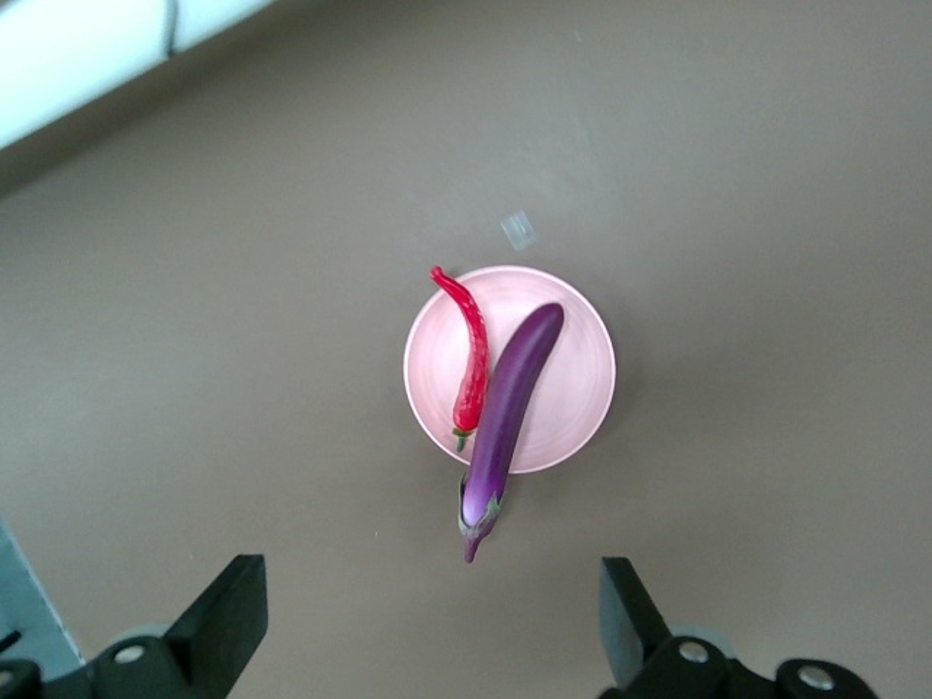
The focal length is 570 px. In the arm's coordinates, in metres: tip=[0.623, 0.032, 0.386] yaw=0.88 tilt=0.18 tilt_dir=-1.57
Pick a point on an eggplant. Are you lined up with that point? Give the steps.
Eggplant: at (529, 348)
Spot straight below the gripper: (514, 344)
Gap right in the picture ≈ 0.013 m
Gap up in the picture ≈ -0.003 m
Picture right, in the arm's axes = (cos(yaw), sin(yaw)) = (cos(0.88), sin(0.88)) = (0.637, 0.771)
Picture up, in the arm's axes = (-sin(yaw), cos(yaw)) = (-0.771, 0.637)
Move = gap right * picture right + gap up * picture up = 0.013 * (0.637, 0.771) + (-0.003) * (-0.771, 0.637) = (0.011, 0.008) m
New position = tip + move = (0.623, 0.032) + (0.011, 0.008) = (0.634, 0.040) m
Length of the move = sqrt(0.011^2 + 0.008^2) = 0.014 m
Lined up (within 0.02 m)? 0.014 < 0.02, so yes
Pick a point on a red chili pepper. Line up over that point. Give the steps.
Red chili pepper: at (471, 399)
Spot straight below the gripper: (514, 344)
Gap right in the picture ≈ -0.041 m
Gap up in the picture ≈ -0.055 m
Picture right, in the arm's axes = (cos(yaw), sin(yaw)) = (cos(0.88), sin(0.88)) = (0.637, 0.771)
Picture up, in the arm's axes = (-sin(yaw), cos(yaw)) = (-0.771, 0.637)
Move = gap right * picture right + gap up * picture up = -0.041 * (0.637, 0.771) + (-0.055) * (-0.771, 0.637) = (0.016, -0.067) m
New position = tip + move = (0.623, 0.032) + (0.016, -0.067) = (0.639, -0.035) m
Length of the move = sqrt(0.016^2 + (-0.067)^2) = 0.069 m
Lined up already (within 0.02 m)? 0.069 >= 0.02, so no
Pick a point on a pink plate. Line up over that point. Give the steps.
Pink plate: at (571, 399)
Spot straight below the gripper: (514, 344)
Gap right in the picture ≈ 0.052 m
Gap up in the picture ≈ -0.057 m
Picture right, in the arm's axes = (cos(yaw), sin(yaw)) = (cos(0.88), sin(0.88)) = (0.637, 0.771)
Picture up, in the arm's axes = (-sin(yaw), cos(yaw)) = (-0.771, 0.637)
Move = gap right * picture right + gap up * picture up = 0.052 * (0.637, 0.771) + (-0.057) * (-0.771, 0.637) = (0.077, 0.004) m
New position = tip + move = (0.623, 0.032) + (0.077, 0.004) = (0.700, 0.036) m
Length of the move = sqrt(0.077^2 + 0.004^2) = 0.077 m
Lined up already (within 0.02 m)? 0.077 >= 0.02, so no
